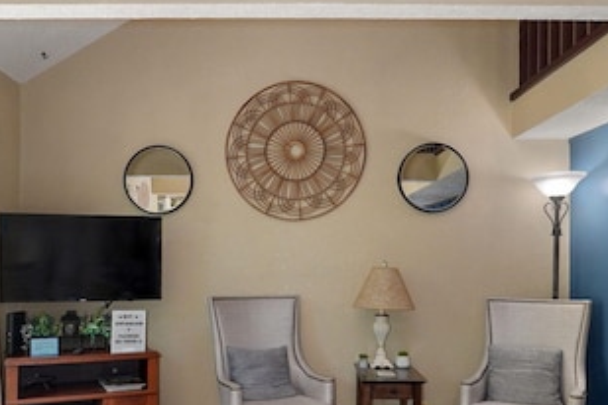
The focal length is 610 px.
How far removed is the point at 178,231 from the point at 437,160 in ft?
5.92

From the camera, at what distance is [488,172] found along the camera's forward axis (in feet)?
13.7

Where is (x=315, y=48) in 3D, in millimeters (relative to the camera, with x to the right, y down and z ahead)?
(72, -1013, 4246)

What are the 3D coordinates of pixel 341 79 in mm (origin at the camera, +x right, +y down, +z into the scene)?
(244, -804, 4230)

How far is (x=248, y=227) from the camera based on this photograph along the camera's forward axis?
4081mm

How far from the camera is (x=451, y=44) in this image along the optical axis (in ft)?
14.0

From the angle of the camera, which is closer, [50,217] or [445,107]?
[50,217]

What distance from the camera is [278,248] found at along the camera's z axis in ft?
13.4

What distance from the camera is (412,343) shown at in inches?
159

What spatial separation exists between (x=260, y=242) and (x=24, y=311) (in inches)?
61.5

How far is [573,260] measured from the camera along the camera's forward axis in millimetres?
4095

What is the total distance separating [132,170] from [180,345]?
1220 millimetres

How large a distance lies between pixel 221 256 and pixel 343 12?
2152 mm

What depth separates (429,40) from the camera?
428 centimetres

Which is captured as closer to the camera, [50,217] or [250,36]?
[50,217]

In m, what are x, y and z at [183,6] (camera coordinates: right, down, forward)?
(-0.42, -0.68, 2.22)

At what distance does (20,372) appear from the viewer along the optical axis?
3.41m

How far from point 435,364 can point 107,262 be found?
224 centimetres

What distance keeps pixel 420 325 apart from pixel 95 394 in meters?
2.11

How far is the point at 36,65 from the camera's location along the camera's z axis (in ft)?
13.3
